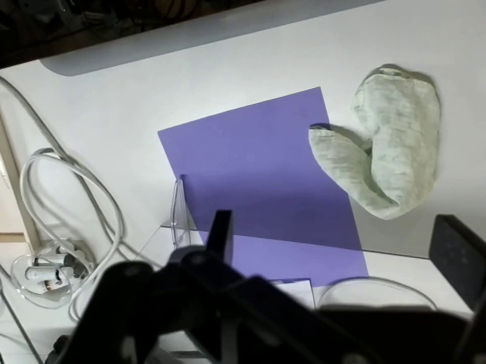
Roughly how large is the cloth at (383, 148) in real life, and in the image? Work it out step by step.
True span ≈ 16.6 cm
Edges: (340, 187), (438, 100)
Apparent span = √((438 − 340)² + (187 − 100)²) = 131 px
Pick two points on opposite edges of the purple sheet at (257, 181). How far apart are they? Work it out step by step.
True span ≈ 22.2 cm
Edges: (238, 108), (273, 239)
Apparent span = √((273 − 238)² + (239 − 108)²) = 136 px
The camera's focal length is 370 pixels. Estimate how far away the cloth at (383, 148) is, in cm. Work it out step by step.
Depth = focal length × true span / apparent span = 370 × 16.6 / 131 = 46.9 cm
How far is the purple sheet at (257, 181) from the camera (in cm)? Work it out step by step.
Depth = focal length × true span / apparent span = 370 × 22.2 / 136 = 60.4 cm
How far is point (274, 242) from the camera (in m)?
0.620
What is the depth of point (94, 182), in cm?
63.0
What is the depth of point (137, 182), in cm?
62.1
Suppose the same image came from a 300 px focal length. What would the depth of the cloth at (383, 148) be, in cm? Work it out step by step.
Depth = focal length × true span / apparent span = 300 × 16.6 / 131 = 38.0 cm
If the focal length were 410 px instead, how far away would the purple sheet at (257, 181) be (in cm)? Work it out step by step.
Depth = focal length × true span / apparent span = 410 × 22.2 / 136 = 66.9 cm
